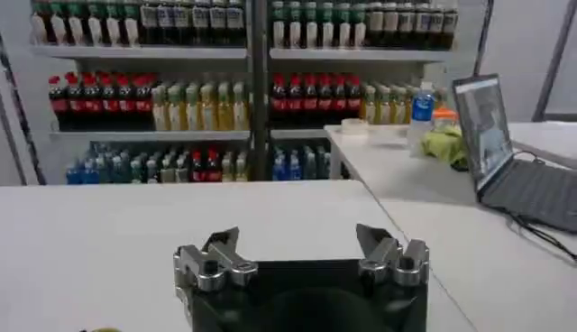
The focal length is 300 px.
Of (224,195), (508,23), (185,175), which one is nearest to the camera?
(224,195)

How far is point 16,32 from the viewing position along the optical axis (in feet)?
4.877

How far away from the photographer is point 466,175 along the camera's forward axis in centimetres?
74.8

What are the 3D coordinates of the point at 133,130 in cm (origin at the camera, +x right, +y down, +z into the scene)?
(-72.0, -18.9, 135.0)

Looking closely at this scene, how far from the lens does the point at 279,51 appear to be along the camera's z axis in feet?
4.225

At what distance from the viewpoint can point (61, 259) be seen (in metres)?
0.420

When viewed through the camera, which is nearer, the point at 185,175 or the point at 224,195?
the point at 224,195

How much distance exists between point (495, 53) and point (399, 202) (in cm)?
192.1

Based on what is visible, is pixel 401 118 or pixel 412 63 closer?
pixel 401 118

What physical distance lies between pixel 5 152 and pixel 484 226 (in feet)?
8.638

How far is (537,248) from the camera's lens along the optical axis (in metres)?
0.463

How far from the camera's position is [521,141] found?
1017mm

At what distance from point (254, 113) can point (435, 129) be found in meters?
0.712

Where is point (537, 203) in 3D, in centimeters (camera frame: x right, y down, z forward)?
(48.0, 6.1, 57.7)

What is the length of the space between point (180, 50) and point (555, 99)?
2.525 meters

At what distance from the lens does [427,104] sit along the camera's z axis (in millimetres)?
895

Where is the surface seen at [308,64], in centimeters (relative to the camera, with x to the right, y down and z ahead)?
(8.8, -57.0, 158.4)

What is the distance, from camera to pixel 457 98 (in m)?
0.575

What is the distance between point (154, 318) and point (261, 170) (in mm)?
1100

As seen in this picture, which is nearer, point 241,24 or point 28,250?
point 28,250

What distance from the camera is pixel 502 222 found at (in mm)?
535

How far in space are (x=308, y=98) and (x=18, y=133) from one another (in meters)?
1.909

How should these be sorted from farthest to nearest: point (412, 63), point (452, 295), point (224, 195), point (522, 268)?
point (412, 63) > point (224, 195) > point (522, 268) > point (452, 295)
